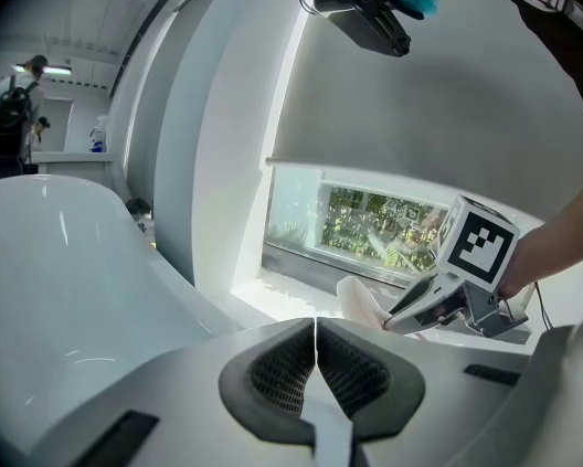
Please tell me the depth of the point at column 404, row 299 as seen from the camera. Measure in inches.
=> 7.8 in
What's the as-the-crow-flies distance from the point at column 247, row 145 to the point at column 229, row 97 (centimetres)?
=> 10.0 cm
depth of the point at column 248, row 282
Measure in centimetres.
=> 43.8 cm
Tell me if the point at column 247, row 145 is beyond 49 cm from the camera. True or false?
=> false
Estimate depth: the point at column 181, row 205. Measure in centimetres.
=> 28.7 cm
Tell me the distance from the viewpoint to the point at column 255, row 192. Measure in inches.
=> 15.3 in
